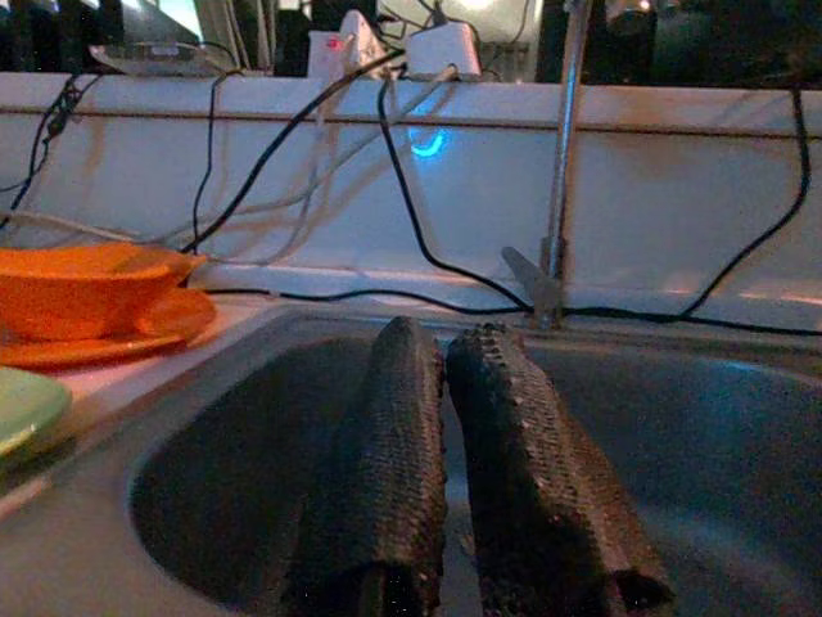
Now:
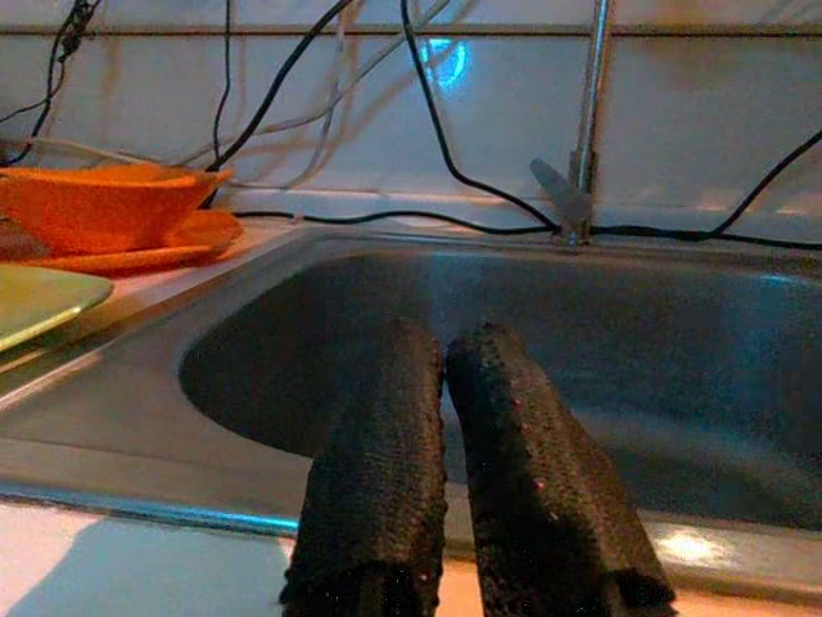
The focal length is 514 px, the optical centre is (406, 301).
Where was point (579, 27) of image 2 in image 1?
[547, 122]
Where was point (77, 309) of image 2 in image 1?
[33, 428]
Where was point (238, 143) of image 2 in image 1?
[216, 224]
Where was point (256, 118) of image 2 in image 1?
[235, 201]
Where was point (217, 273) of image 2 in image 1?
[185, 366]
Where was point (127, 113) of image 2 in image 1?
[108, 190]
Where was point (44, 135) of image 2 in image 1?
[23, 208]
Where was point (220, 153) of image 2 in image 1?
[198, 232]
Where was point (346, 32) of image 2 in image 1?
[325, 120]
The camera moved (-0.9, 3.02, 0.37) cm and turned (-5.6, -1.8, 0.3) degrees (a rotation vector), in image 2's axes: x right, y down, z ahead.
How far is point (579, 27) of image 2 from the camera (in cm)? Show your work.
Match in image 1: (547, 122)
Lens distortion: small
Without the rotation = (547, 122) rotated by (5.6, 1.8, -0.3) degrees = (570, 61)
Shift in y = 61 - 27 = 34 px
Pixels from centre = 61 - 301 = -240 px
Depth = (focal length · move down - pixels from centre · move ahead) / shift = (514 · 3.02 - (-240) · 0.37) / 34 = (1552.28 - (-88.8)) / 34 = 1641.08 / 34 = 48.3 cm
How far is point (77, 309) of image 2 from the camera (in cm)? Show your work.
Match in image 1: (33, 428)
Lens distortion: small
Without the rotation = (33, 428) rotated by (5.6, 1.8, -0.3) degrees = (64, 375)
Shift in y = 375 - 309 = 66 px
Pixels from centre = 375 - 301 = 74 px
Depth = (focal length · move down - pixels from centre · move ahead) / shift = (514 · 3.02 - 74 · 0.37) / 66 = (1552.28 - 27.38) / 66 = 1524.9 / 66 = 23.1 cm
